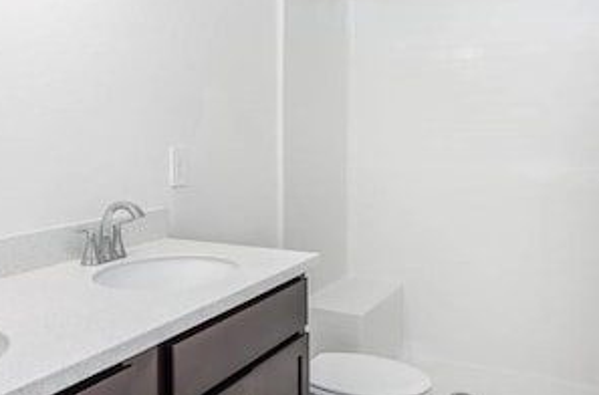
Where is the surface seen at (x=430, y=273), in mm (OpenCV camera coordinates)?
(694, 387, 3363)

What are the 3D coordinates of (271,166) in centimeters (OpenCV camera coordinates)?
(-12, -14, 266)

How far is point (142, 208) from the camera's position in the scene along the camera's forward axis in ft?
6.39

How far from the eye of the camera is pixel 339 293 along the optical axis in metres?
3.17

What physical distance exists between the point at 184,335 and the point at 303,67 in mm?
1855

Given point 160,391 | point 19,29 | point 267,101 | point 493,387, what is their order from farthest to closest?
1. point 493,387
2. point 267,101
3. point 19,29
4. point 160,391

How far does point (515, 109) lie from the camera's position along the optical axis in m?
3.09

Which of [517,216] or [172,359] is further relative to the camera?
[517,216]

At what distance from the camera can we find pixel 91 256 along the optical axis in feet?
5.46

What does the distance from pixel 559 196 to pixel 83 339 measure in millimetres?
2544

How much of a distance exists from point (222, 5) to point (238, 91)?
342 millimetres

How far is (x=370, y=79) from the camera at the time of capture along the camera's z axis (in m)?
3.40

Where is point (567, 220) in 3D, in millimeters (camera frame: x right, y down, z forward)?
(1290, 100, 3029)

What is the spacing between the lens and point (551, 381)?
10.3ft

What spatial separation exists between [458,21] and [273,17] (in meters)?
1.08

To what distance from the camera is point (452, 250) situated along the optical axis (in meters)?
3.31

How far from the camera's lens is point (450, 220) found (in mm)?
3296

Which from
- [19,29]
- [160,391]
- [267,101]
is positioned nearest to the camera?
[160,391]

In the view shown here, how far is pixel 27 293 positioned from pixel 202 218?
886 mm

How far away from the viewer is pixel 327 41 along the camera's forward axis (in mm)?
3154

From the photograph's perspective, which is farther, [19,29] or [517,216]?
[517,216]

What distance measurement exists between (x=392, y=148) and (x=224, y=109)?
1.31 m

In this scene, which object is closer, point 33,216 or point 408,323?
point 33,216
